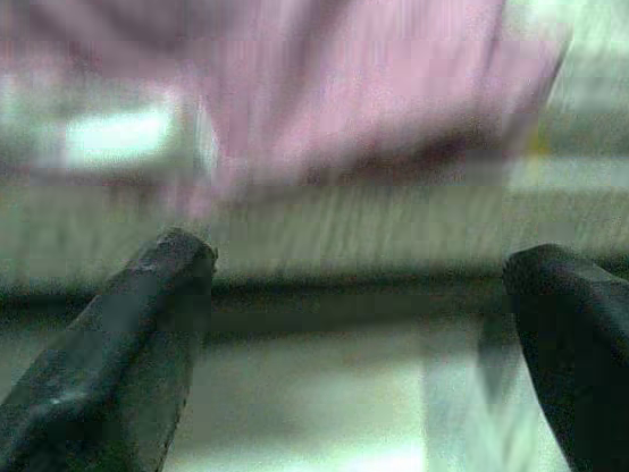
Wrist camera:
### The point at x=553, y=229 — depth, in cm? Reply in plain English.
About 38.6 centimeters.

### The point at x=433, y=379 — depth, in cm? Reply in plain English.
About 59.7 centimeters.

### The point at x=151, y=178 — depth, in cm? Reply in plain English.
About 22.0 centimeters.

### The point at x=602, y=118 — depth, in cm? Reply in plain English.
About 27.4 centimeters.

